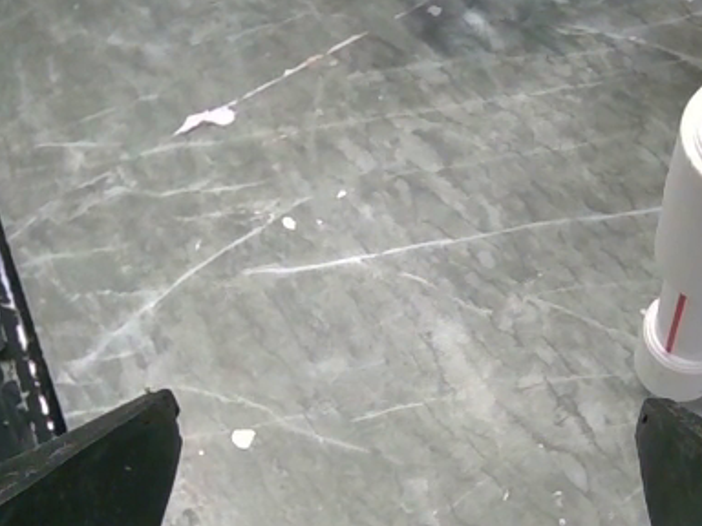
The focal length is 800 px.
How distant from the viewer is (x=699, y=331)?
9.43 inches

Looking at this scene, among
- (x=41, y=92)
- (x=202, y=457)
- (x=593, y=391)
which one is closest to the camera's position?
(x=593, y=391)

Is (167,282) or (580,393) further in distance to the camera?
(167,282)

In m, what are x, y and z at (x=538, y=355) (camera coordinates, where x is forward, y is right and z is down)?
(0.332, 0.080, 0.040)

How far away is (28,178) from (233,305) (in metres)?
0.149

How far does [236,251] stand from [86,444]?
0.277 meters

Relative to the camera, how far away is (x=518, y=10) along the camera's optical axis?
41.8cm

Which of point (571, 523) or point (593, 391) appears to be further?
point (593, 391)

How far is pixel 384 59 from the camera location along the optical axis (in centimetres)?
42.3

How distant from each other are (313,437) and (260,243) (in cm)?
10.2

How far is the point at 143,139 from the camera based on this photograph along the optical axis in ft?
1.439

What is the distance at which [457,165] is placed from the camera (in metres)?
0.384

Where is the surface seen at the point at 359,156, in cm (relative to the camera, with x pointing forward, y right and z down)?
(40.0, 0.5, -5.2)

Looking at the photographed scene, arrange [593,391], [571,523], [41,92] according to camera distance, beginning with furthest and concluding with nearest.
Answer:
1. [41,92]
2. [593,391]
3. [571,523]

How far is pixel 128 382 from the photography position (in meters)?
0.375

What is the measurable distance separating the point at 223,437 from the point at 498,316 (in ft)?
0.431

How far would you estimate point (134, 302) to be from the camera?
394 mm

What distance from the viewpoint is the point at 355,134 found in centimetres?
40.7

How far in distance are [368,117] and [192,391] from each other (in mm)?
161

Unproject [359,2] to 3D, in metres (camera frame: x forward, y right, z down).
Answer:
(0.446, 0.006, -0.142)

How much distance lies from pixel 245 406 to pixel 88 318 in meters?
0.097

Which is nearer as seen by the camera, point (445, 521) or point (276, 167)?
point (445, 521)

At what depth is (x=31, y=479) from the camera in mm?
103
